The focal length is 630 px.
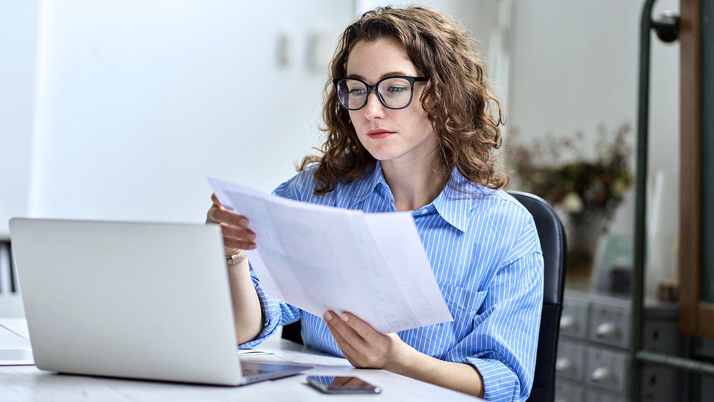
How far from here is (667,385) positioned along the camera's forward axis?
2102mm

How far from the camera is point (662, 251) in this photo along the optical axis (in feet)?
7.69

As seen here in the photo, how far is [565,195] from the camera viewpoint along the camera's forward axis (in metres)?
2.75

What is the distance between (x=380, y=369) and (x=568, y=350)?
169 centimetres

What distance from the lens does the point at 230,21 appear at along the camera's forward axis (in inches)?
107

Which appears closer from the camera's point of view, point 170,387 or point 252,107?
point 170,387

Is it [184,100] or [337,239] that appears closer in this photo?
[337,239]

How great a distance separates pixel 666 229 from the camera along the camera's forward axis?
231 cm

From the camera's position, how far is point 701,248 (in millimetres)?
1754

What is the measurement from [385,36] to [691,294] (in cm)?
122

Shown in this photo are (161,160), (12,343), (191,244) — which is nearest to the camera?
(191,244)

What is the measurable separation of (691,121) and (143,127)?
197 cm

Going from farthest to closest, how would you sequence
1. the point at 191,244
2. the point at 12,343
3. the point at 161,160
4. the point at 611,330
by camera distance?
the point at 161,160, the point at 611,330, the point at 12,343, the point at 191,244

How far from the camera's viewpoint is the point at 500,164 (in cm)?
134

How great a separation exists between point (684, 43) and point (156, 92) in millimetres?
1921

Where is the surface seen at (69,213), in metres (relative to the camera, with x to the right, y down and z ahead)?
(-1.11, 0.05, 2.42)

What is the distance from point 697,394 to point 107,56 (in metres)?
2.38

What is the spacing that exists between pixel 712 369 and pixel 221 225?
1218 millimetres

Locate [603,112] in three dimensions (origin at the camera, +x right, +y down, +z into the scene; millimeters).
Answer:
(1097, -395, 2795)

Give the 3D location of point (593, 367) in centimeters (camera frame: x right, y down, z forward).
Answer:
(82, 57, 217)

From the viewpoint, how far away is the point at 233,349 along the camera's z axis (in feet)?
2.09

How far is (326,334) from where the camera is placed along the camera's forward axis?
1.04 meters

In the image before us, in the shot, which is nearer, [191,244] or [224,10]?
[191,244]
